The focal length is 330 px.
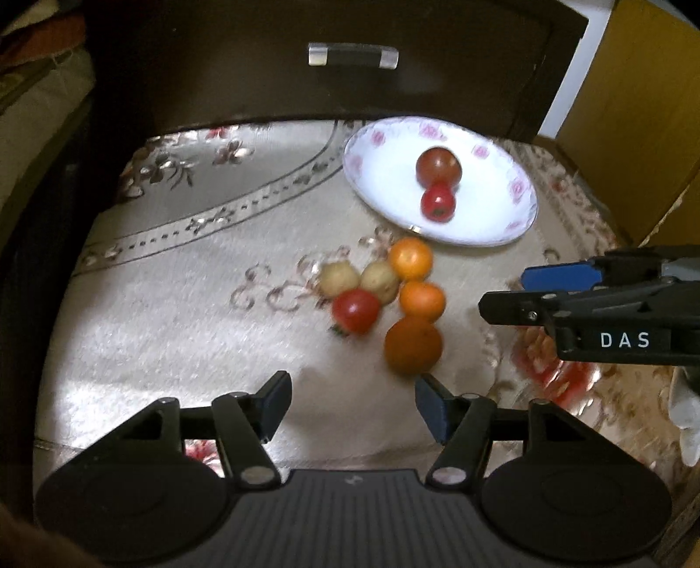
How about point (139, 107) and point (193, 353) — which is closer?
point (193, 353)

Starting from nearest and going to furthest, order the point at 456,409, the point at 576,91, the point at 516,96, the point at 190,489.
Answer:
1. the point at 190,489
2. the point at 456,409
3. the point at 516,96
4. the point at 576,91

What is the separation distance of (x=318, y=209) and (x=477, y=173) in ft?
0.567

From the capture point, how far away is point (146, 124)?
28.3 centimetres

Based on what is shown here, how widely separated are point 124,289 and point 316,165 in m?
0.207

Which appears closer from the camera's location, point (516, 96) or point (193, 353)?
point (193, 353)

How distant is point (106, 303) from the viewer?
196mm

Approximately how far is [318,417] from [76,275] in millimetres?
235

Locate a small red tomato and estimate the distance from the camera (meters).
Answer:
[438,203], 0.247 meters

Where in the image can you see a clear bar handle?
[352, 56]

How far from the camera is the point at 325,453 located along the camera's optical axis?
170 millimetres

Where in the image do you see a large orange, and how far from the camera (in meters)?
(412, 345), 0.186 meters

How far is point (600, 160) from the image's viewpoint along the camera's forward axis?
24.83 inches

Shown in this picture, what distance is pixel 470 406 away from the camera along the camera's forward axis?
0.094 metres

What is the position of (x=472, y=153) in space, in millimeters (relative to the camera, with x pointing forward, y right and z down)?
(309, 130, -161)

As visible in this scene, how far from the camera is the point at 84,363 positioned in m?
0.170

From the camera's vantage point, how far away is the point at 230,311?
210 millimetres

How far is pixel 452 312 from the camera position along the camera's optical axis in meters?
0.229

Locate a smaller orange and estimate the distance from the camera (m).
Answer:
(422, 300), 0.203 m

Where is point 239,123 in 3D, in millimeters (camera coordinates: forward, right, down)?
(319, -129, -206)

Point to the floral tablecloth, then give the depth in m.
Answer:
(175, 315), 0.202 m

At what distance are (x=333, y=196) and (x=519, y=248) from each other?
0.176 m

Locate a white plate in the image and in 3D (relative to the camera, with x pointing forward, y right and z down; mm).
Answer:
(519, 192), at (274, 162, -106)
